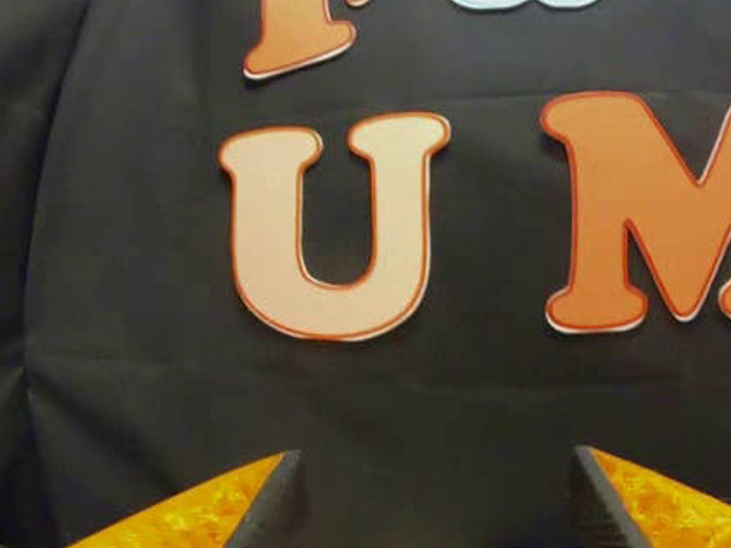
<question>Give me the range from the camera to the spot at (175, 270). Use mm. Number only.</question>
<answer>724</answer>
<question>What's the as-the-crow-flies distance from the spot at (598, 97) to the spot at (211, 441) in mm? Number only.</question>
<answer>722</answer>
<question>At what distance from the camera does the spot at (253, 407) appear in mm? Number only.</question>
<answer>711</answer>
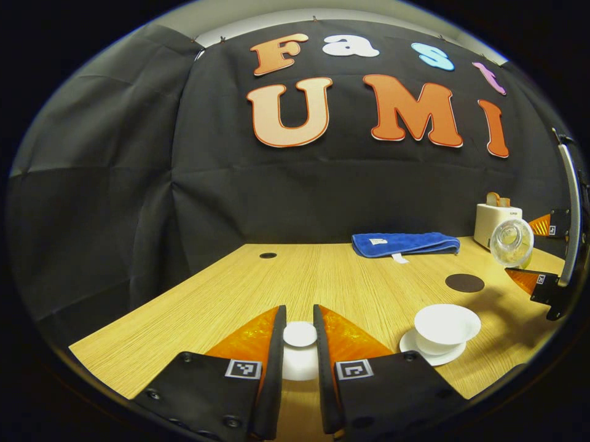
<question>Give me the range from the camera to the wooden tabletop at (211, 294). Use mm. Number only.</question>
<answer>351</answer>
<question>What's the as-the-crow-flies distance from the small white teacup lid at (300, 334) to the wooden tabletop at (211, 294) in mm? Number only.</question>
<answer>321</answer>
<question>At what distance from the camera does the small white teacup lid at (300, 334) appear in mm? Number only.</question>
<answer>99</answer>
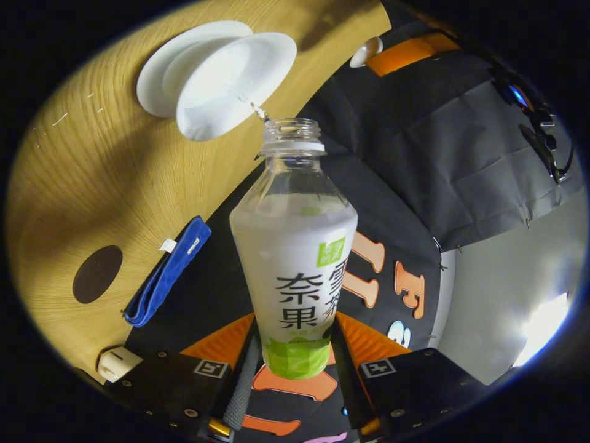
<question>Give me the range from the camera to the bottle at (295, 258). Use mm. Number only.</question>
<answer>74</answer>
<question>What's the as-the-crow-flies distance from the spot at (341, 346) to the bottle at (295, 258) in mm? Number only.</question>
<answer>71</answer>
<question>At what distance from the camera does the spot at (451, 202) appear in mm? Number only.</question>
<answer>889</answer>
